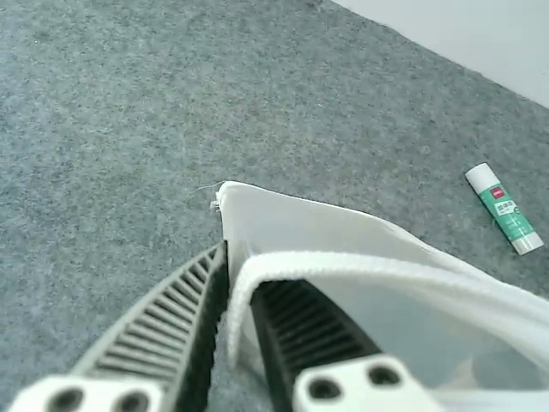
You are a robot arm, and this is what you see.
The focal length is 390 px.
Tell me how far into the scene the glue at (503, 209) sits, measured from the camera. Round it.

Approximately 36 centimetres.

Which object has the greater depth, the spot at pixel (377, 27) or the spot at pixel (25, 39)?

That would be the spot at pixel (377, 27).

Give me the depth of the spot at pixel (141, 124). Round it.

Roughly 35 centimetres.

What's the range from the camera to the spot at pixel (348, 122)? Round it.

Its depth is about 39 centimetres.

